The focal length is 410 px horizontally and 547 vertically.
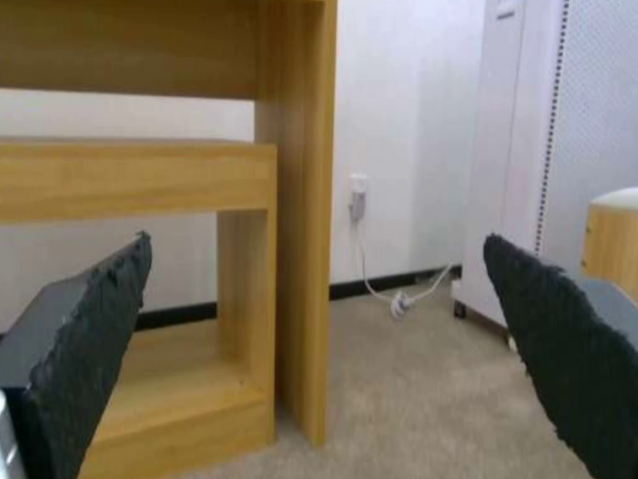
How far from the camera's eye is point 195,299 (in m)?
1.441

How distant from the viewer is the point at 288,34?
2.894 feet

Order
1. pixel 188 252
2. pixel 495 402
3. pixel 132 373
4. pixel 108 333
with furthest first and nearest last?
pixel 188 252 > pixel 495 402 > pixel 132 373 > pixel 108 333

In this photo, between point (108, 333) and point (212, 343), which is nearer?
point (108, 333)

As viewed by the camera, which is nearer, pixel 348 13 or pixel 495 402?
pixel 495 402

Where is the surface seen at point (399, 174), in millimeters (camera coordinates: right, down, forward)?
(351, -212, 1846)

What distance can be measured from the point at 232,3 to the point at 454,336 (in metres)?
1.103

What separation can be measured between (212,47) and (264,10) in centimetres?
14.0

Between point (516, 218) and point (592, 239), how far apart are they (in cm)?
31.6

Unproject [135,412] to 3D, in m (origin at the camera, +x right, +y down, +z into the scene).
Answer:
(-0.368, 0.260, 0.783)

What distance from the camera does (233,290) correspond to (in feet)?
3.372

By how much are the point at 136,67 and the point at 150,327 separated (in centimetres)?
70.1

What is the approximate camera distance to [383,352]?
134.6 centimetres

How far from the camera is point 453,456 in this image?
3.025 feet

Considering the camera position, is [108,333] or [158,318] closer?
[108,333]

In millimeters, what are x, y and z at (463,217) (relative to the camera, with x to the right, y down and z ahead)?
(706, -78, 2078)

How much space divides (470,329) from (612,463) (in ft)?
5.183

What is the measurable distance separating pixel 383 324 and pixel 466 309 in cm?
35.5

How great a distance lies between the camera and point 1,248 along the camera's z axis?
1.101 m

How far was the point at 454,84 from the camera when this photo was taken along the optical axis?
190.6 cm

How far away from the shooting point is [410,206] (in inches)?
75.15

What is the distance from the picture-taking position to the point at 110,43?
0.873m

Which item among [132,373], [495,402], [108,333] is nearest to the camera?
[108,333]
